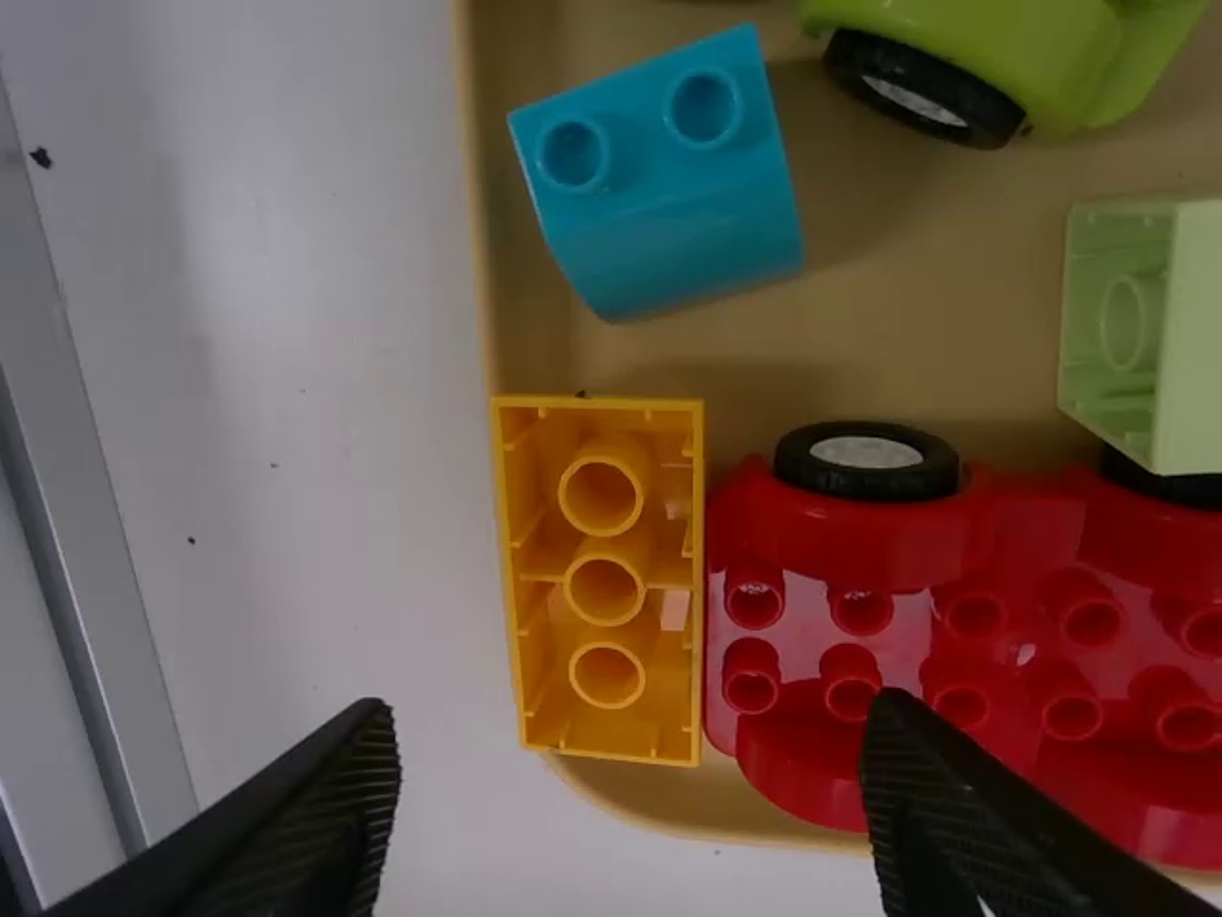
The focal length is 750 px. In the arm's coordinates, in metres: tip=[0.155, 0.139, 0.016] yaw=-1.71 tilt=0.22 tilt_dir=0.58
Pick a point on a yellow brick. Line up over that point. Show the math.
Yellow brick: pixel (608, 640)
Spot straight below the gripper: (659, 612)
Offset right in the image ≈ -0.008 m
Offset up in the image ≈ -0.003 m
Image right, in the arm's axes = (cos(yaw), sin(yaw)) = (cos(-1.71), sin(-1.71)) = (-0.139, -0.990)
Image up, in the arm's axes = (-sin(yaw), cos(yaw)) = (0.990, -0.139)
Move = offset right · image right + offset up · image up = -0.008 · (-0.139, -0.990) + (-0.003) · (0.990, -0.139) = (-0.002, 0.008) m
New position = tip + move = (0.155, 0.139) + (-0.002, 0.008) = (0.153, 0.147) m
Length of the move = √((-0.002)² + 0.008²) = 0.008 m
Lined up to begin with (within 0.02 m)? 0.008 < 0.02, so yes
